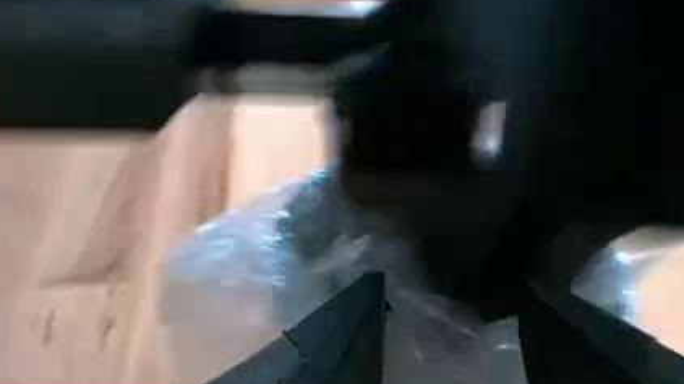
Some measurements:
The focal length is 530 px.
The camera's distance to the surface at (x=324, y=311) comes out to 8.5 cm.
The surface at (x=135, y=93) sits 9.2 cm from the camera.
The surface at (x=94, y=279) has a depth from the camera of 24.1 cm.
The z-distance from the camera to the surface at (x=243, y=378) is 6.4 cm.
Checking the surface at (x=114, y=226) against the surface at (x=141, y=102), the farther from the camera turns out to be the surface at (x=114, y=226).
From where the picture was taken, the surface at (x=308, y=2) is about 41.7 cm away.
